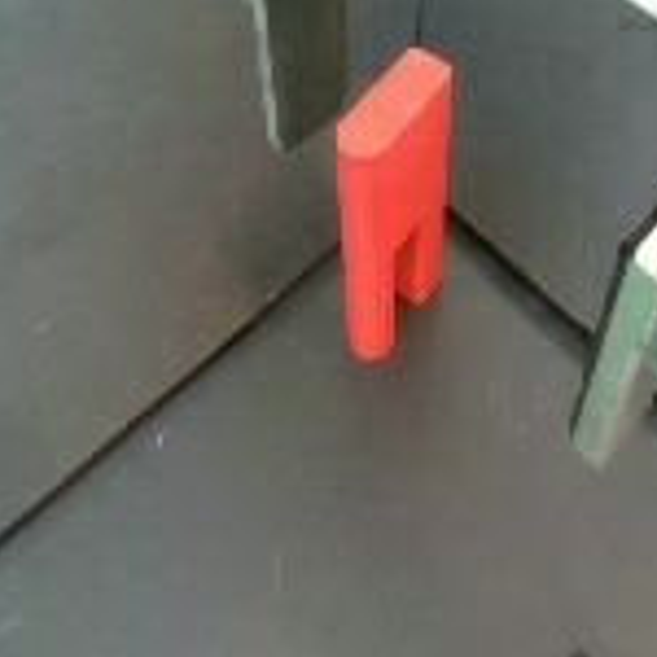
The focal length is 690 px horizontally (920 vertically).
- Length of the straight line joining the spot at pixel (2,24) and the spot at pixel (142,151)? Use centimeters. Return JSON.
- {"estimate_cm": 6.8}
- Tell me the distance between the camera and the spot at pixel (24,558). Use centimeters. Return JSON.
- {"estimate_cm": 31.9}
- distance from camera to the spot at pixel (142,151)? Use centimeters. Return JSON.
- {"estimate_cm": 34.4}
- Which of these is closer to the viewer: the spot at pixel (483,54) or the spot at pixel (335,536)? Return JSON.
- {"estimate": "spot at pixel (335,536)"}
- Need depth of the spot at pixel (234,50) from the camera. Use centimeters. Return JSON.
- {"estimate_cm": 36.4}
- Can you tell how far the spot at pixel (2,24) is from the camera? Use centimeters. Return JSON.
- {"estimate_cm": 31.9}
